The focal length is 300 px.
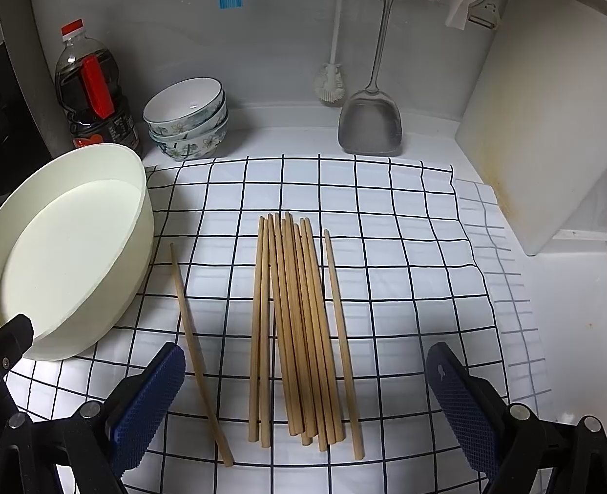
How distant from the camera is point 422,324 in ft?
0.91

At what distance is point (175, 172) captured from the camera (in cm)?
37.5

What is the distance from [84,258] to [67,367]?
12.4 cm

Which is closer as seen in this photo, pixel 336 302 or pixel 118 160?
pixel 336 302

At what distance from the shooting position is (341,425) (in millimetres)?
217

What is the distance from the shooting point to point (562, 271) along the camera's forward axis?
1.071ft

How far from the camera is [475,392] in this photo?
71 mm

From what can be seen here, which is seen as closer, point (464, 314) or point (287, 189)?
point (464, 314)

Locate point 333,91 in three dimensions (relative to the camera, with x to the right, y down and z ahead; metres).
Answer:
(0.046, -0.240, 0.417)

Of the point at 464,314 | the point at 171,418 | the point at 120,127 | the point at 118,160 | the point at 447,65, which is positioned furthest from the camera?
the point at 447,65

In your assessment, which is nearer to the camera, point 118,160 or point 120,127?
point 118,160

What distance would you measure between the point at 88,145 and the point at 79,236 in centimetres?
14.0

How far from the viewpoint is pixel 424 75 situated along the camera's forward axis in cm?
40.5

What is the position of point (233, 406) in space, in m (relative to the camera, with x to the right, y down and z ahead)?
(-0.061, 0.135, 0.226)

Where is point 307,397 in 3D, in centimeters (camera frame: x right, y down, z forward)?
(0.4, 12.6, 23.1)

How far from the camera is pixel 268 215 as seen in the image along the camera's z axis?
0.35m

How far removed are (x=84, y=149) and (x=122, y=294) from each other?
0.784 feet

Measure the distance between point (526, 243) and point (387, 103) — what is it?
0.28 metres

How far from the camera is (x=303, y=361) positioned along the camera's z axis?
9.85 inches

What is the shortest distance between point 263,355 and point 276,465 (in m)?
0.10

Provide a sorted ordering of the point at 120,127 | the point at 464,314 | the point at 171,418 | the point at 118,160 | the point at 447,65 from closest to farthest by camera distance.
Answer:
the point at 171,418, the point at 464,314, the point at 118,160, the point at 120,127, the point at 447,65

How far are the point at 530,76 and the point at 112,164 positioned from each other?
0.58 m

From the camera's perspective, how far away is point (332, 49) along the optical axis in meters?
0.37
